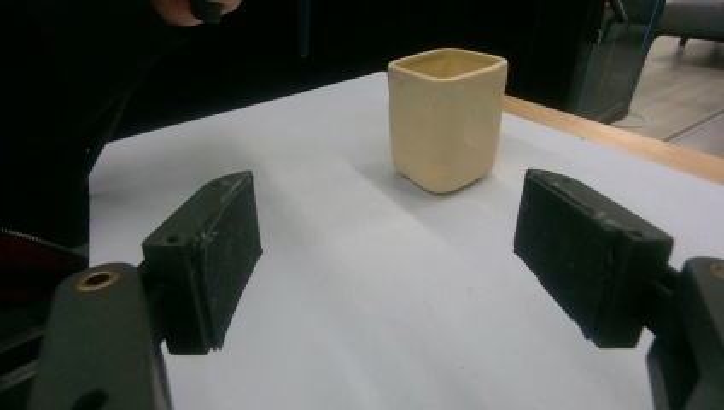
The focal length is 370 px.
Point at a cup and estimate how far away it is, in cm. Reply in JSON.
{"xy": [446, 81], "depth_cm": 28.1}
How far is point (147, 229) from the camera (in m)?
0.346
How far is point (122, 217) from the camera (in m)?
0.367
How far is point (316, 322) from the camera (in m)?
0.241
